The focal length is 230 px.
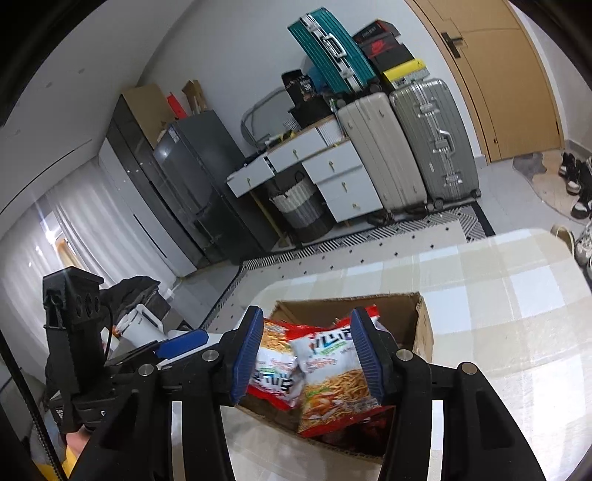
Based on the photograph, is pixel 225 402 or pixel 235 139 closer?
pixel 225 402

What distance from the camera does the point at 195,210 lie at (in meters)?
2.377

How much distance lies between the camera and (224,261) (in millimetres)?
2971

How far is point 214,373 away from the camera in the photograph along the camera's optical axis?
6.9 cm

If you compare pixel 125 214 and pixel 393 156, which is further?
pixel 125 214

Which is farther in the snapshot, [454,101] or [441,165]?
[441,165]

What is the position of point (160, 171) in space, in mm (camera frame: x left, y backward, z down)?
(1766, -2206, -1030)

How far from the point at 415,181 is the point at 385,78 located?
740mm

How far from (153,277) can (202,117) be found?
2767 mm

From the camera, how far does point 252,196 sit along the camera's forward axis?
2.055 m

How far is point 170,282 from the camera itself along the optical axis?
3.497 m

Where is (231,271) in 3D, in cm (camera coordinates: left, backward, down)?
(87.9, -258.5, 17.3)

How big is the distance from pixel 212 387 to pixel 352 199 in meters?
1.678

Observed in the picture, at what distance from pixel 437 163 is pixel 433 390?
4.991 feet

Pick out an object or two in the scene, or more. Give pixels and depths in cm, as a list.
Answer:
- box (422,333): 18.3 cm

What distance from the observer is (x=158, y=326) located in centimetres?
98.2

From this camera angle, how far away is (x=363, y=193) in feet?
5.127

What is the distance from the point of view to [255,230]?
7.487ft
